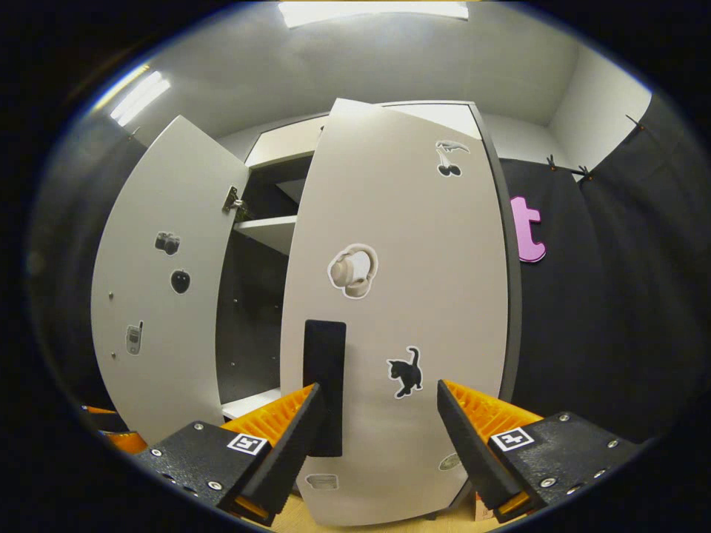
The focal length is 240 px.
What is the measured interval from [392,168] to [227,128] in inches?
103.25

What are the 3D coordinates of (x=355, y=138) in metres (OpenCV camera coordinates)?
(-0.004, -0.189, 0.266)

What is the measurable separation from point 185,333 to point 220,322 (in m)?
0.09

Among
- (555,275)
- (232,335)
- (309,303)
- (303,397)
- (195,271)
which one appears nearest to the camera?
(303,397)

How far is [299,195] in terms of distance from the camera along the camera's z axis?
23.75 inches

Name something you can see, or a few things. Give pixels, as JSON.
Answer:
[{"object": "handle", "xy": [324, 384]}]

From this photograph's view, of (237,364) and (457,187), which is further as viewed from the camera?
(237,364)

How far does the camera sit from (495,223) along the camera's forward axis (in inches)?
9.87

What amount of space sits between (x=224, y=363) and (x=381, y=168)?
19.38 inches

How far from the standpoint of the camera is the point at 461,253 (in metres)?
0.24

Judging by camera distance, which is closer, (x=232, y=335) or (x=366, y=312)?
(x=366, y=312)

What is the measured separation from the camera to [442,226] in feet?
0.81

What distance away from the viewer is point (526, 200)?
66.4cm

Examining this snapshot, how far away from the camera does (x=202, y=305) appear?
0.36m

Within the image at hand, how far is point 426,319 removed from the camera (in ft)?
0.73

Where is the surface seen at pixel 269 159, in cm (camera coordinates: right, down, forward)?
(-19.0, -26.0, 43.4)

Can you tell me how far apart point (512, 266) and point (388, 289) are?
15.3 centimetres

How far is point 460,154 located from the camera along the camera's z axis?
0.911 feet
